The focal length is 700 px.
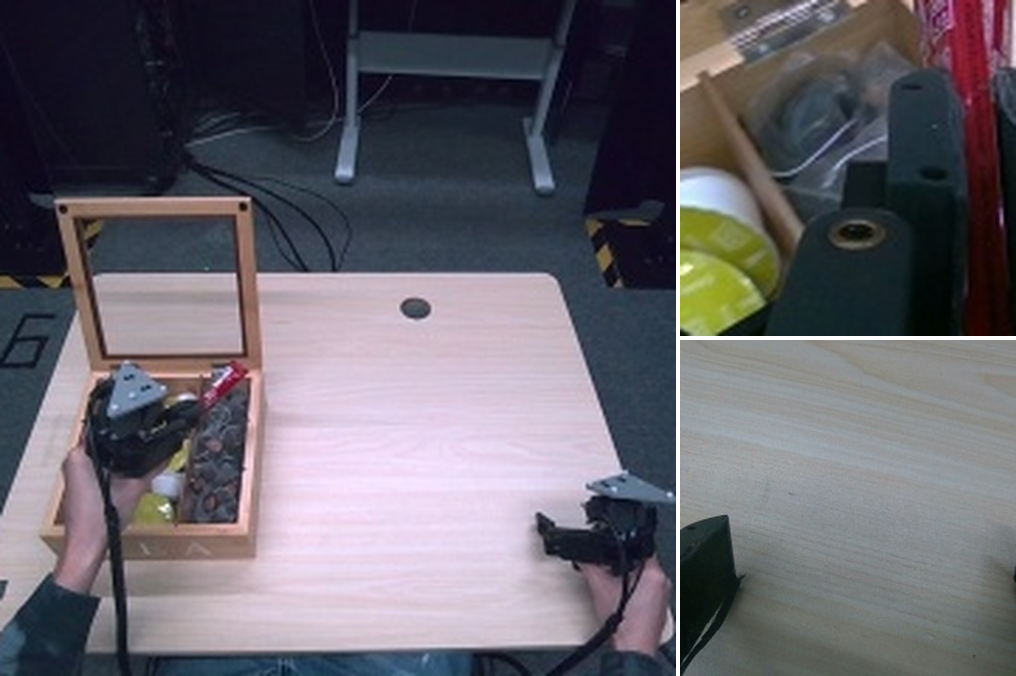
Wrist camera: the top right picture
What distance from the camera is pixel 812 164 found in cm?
21.3

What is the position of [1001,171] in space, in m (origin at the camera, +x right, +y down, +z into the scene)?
(0.021, 0.000, 0.095)

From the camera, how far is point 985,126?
100 mm

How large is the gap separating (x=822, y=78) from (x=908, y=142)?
0.145 metres

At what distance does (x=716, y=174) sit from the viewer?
0.230 metres

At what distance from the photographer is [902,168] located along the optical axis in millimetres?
81

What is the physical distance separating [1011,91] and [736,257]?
0.143 meters

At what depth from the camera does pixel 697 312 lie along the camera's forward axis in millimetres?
210

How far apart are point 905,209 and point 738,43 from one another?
158 millimetres

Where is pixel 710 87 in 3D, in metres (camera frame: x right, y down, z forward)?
(-0.041, -0.025, 0.215)

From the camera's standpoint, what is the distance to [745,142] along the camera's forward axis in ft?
0.660

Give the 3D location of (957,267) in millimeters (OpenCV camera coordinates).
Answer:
(13, 11, 81)

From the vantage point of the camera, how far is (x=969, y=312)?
0.289 feet

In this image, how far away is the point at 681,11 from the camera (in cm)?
21.8

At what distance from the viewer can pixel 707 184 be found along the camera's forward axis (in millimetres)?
223
